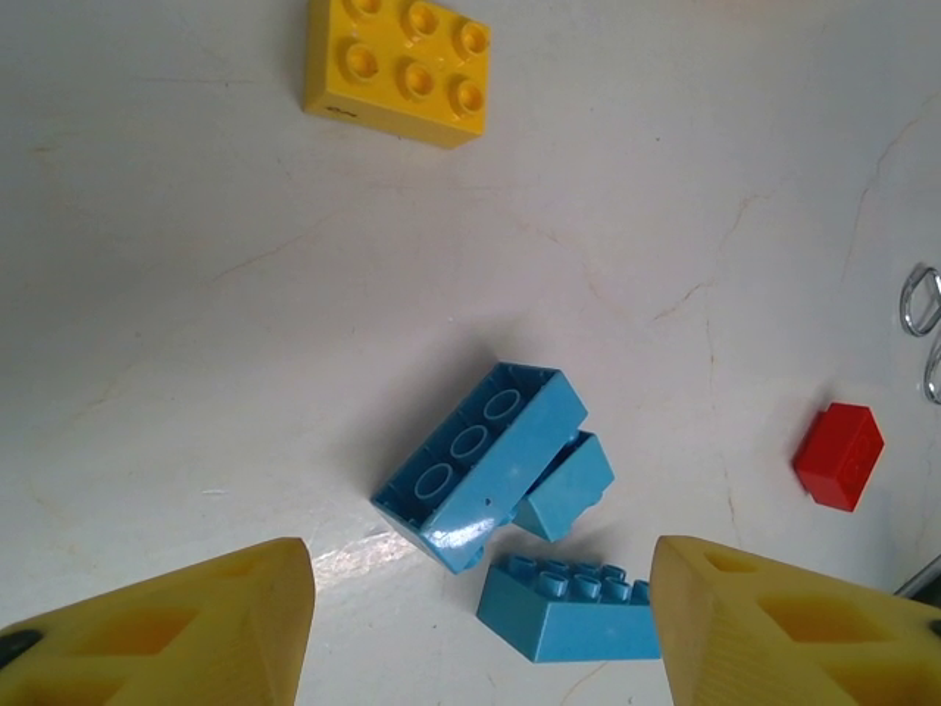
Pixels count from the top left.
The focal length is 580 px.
### Would it be false to say the yellow lego at pixel (x=397, y=66) is to the right of the blue brick at pixel (x=577, y=478) from the camera's view?
A: yes
B: no
A

### If the column index for the blue brick at pixel (x=577, y=478) were accidentally copied from the yellow lego at pixel (x=397, y=66), would it be too large or too small, with columns numbered left to right?
A: too large
B: too small
B

